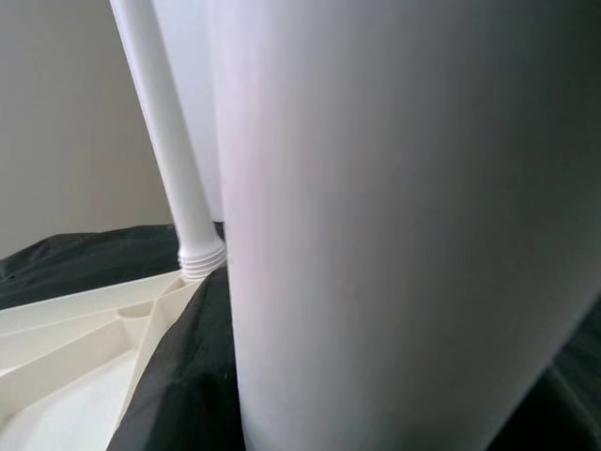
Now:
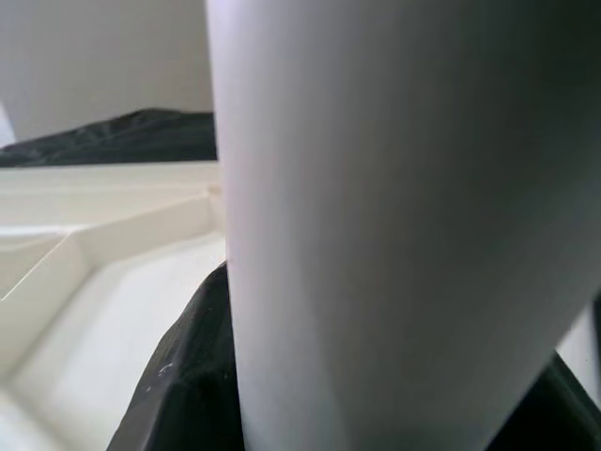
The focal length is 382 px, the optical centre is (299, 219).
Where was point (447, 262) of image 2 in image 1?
out of view
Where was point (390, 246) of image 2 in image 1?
out of view
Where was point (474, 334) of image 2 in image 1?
out of view
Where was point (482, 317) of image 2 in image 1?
out of view
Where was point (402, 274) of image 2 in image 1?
out of view
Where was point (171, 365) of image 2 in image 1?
on the gripper
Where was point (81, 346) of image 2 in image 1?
out of view
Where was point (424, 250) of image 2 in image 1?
out of view
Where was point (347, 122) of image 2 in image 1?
out of view
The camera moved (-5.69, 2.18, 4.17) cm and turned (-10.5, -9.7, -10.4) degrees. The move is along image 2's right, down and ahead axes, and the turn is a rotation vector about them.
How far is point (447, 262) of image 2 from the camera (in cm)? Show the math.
In image 1: out of view, so can't triangulate
Depth by eye ~ 4.7 cm
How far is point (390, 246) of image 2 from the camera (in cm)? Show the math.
In image 1: out of view, so can't triangulate
Depth by eye ~ 4.7 cm
